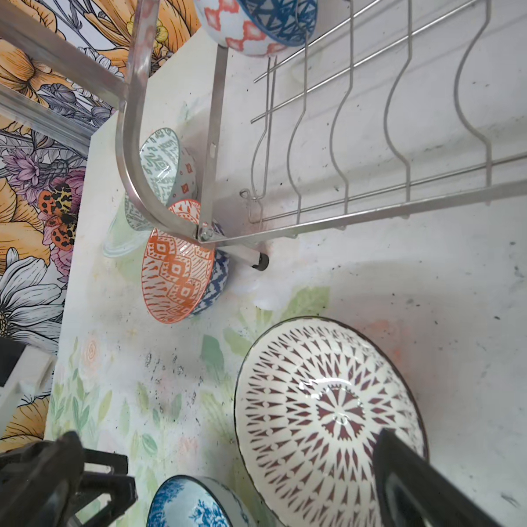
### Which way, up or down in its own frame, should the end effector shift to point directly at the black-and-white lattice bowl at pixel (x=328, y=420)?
Down

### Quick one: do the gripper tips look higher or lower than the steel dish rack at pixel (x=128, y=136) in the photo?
Lower

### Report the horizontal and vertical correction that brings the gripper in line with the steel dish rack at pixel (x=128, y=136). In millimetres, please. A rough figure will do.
Left: 60 mm, then up: 79 mm

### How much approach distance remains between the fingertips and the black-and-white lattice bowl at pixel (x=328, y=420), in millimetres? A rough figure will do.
Around 77 mm

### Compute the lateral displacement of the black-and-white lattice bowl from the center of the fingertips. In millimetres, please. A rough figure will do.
Right: 72 mm

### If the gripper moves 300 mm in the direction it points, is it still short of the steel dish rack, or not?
No

